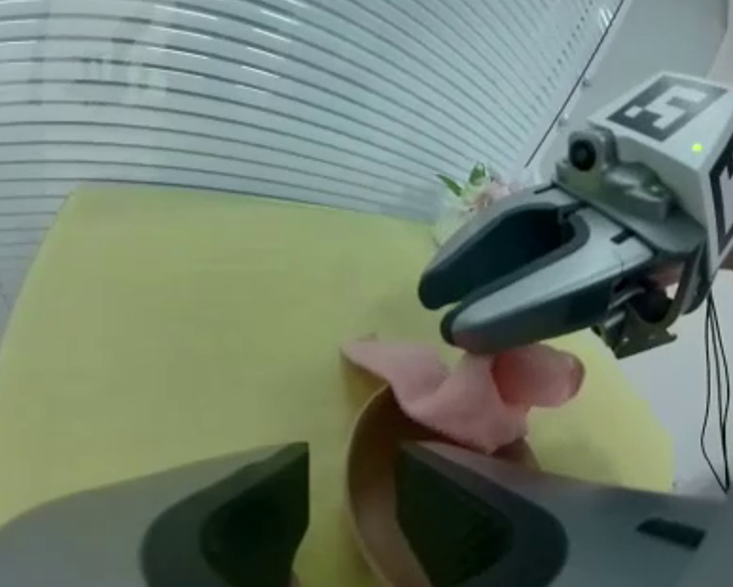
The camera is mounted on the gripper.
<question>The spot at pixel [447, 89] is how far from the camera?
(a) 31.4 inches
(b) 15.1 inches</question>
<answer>b</answer>
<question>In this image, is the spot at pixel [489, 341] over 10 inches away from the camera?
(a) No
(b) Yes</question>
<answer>a</answer>
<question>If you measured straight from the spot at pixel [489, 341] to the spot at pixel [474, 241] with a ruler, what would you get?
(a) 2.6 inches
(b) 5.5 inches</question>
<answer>a</answer>
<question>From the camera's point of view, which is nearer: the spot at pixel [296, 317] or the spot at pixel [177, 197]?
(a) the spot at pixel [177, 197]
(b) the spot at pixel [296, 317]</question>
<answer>b</answer>
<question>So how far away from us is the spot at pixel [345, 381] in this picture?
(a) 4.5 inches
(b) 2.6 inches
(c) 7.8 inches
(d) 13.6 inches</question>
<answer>c</answer>
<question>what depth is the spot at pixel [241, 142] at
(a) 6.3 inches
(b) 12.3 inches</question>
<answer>b</answer>
